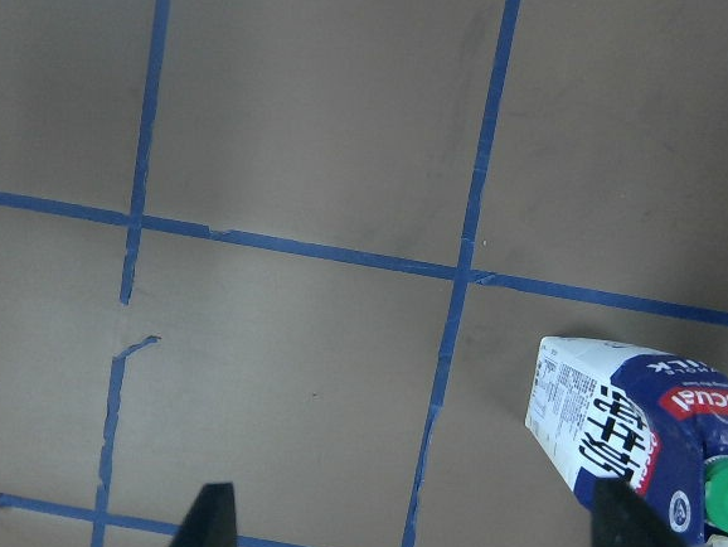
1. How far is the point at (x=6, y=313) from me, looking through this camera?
about 44.9cm
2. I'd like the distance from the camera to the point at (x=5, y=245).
about 44.2cm
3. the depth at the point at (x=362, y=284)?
about 43.7cm
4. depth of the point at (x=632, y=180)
about 42.2cm
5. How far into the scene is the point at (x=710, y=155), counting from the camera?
about 41.8cm
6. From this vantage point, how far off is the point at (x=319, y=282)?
about 43.8cm
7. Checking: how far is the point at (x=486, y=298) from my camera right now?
about 43.5cm
